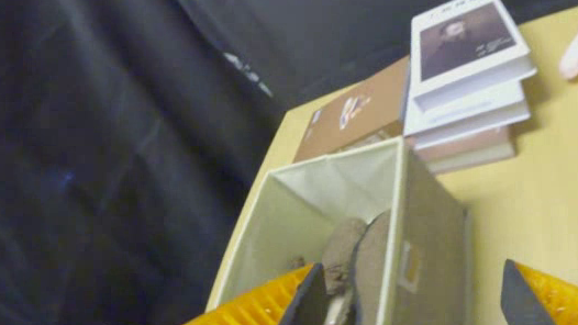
1. Depth of the brown book seen at 355,122 minus depth of the open beige fabric storage box seen at 428,272 in centimetres?
31.4 centimeters
2. Depth-wise, how much farther is point 184,44 than point 551,259 in centimetres?
65.9 centimeters
3. How far does the brown book seen at 355,122 sit from the open beige fabric storage box seen at 428,272 in centimetres?
36.5 centimeters
4. How far does the camera sit from point 235,176 in centimetres?
99.6 centimeters
5. Along the viewing direction, how far away is point 497,34 in centimetres?
41.3 centimeters
